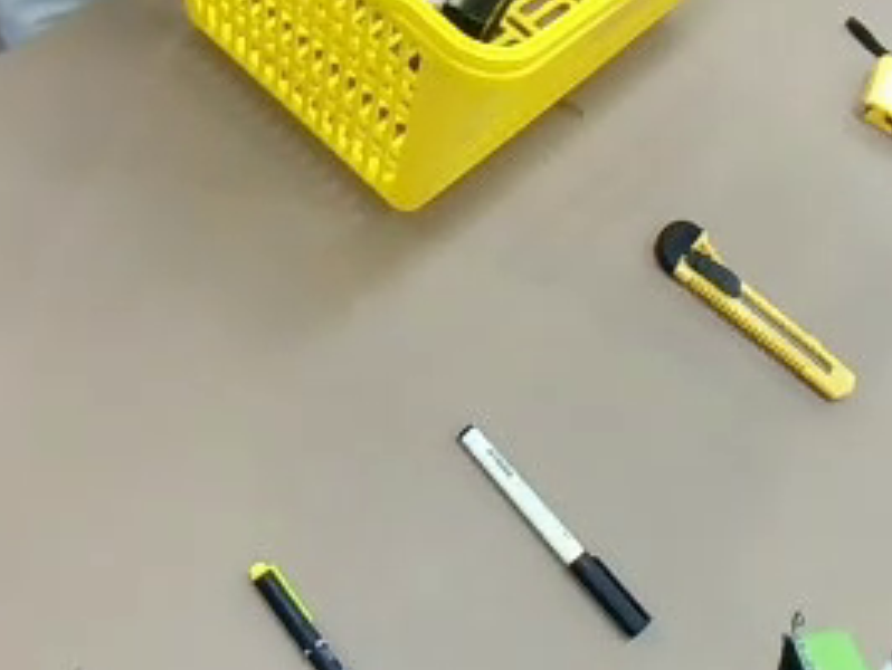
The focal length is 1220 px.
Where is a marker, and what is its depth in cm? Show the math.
Location: (581, 564)
Edges: (464, 430), (642, 630)
Span in the image = sqrt((642 - 464)^2 + (630 - 430)^2) = 268 px
Actual span: about 13.7 cm
Distance = focal length * actual span / span in the image = 1220 * 13.7 / 268 = 62.4 cm
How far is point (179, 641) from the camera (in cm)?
54.9
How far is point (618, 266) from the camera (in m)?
0.688
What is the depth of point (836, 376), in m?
0.670
